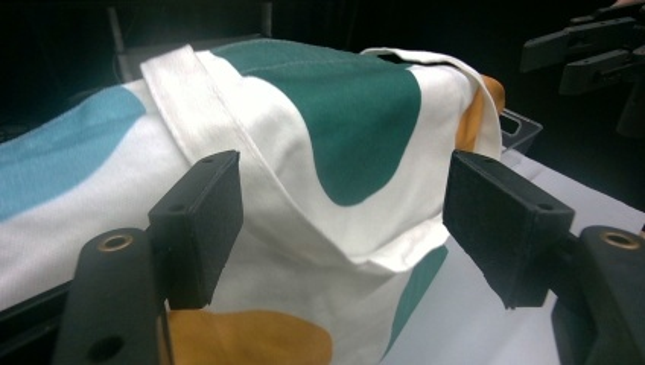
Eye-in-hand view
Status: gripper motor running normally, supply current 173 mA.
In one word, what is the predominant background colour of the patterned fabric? White
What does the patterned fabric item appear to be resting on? The patterned fabric item is resting on a pale, flat surface.
Which one is closer up, the bag @ (358, 114) or the surface at (467, 165)? the surface at (467, 165)
Give me the depth of the surface at (98, 272). (Unit: centimeters) Round it. Say it as you would aloud. six centimetres
How far does the surface at (365, 82) lie from the point of view of this shot? (Unit: centimeters) Round it. Say it as you would aloud. eighteen centimetres
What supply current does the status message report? The status message reports a supply current of 173 mA.
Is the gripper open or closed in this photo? It is open.
